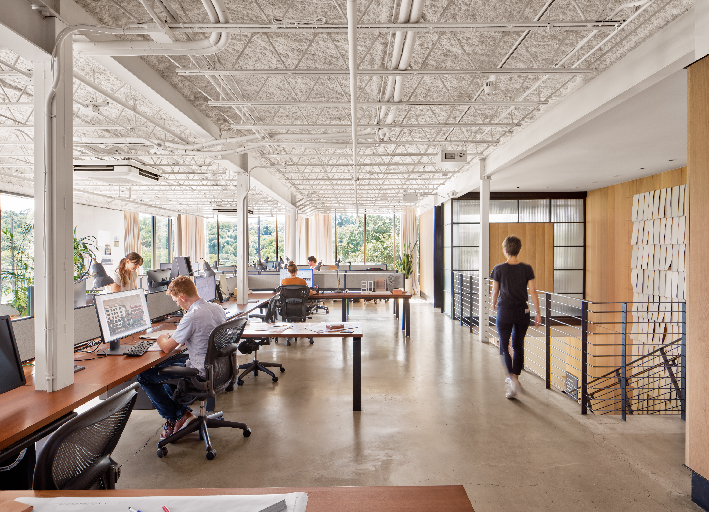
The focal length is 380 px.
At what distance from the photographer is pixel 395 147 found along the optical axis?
239 inches

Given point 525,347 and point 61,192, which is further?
point 525,347

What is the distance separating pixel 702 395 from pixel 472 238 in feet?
22.5

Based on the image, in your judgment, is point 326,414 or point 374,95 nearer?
point 326,414

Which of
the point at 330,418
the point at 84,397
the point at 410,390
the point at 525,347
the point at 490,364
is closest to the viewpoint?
the point at 84,397

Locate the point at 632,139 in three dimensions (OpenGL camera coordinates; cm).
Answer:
(345, 145, -470)

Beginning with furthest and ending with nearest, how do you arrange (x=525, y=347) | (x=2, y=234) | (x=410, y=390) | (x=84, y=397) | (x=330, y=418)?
(x=2, y=234)
(x=525, y=347)
(x=410, y=390)
(x=330, y=418)
(x=84, y=397)

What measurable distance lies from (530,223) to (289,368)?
22.1 feet

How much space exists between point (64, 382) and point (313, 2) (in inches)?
118

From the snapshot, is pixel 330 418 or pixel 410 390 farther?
pixel 410 390

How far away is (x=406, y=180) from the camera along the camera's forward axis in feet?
29.6

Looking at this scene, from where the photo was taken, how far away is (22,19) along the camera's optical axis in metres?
2.13

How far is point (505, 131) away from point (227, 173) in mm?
5810

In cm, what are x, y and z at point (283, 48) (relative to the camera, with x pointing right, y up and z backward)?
(-64, 186, -339)

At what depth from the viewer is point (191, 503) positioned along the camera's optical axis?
103 cm

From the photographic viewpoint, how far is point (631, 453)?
2.74 m

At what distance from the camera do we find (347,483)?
235 cm

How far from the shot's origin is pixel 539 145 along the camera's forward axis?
15.4 ft

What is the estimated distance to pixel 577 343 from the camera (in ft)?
24.9

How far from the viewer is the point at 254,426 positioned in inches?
125

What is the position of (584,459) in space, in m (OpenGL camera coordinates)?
(1.61, -1.42, -2.65)

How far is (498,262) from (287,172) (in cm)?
516

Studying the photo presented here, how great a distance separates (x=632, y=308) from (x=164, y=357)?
26.1ft
